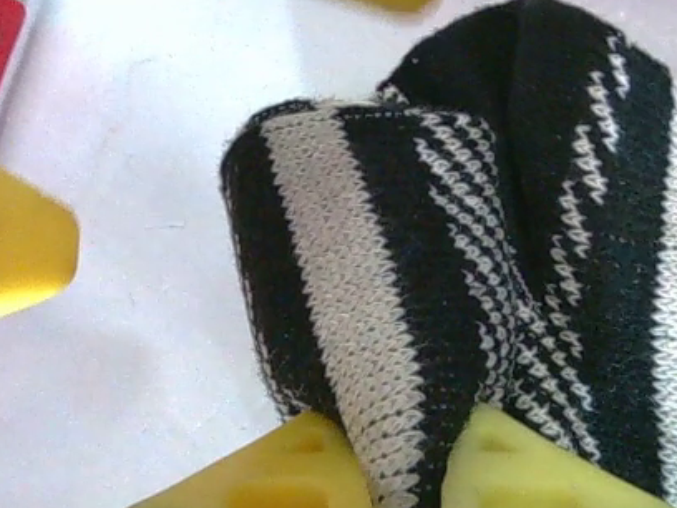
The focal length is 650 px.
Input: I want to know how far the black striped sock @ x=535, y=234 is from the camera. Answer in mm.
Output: ~96 millimetres
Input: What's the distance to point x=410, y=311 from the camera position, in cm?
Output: ~7.7 centimetres
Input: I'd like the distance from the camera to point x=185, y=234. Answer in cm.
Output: ~14.7 centimetres
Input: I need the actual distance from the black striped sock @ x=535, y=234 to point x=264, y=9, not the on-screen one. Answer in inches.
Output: ~3.6 inches
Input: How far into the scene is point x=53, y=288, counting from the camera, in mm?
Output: ~110 millimetres
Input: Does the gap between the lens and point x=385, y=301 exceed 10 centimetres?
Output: Nope
